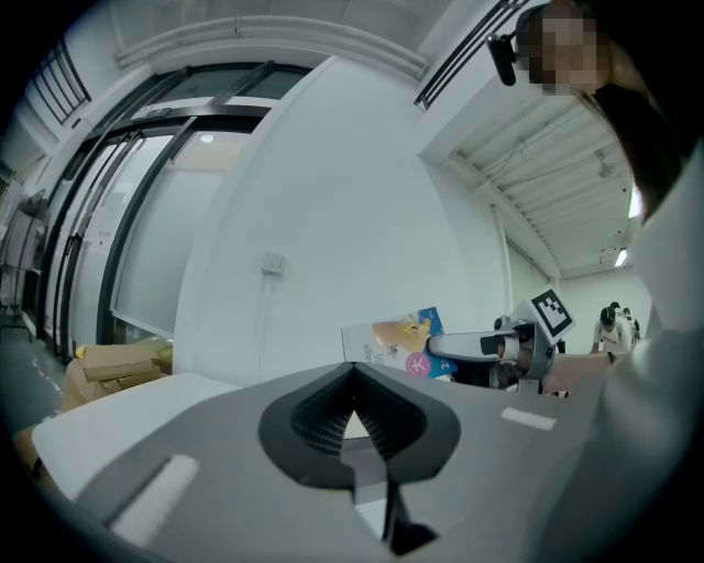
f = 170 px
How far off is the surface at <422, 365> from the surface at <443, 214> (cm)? ~126.5 cm
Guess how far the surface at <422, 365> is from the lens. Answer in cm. ~18.7 cm
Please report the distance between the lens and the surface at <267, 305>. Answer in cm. ~64.9 cm
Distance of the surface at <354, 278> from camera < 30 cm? No
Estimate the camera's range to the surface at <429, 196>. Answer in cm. ~109.6 cm
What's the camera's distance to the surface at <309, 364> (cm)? ~65.3 cm
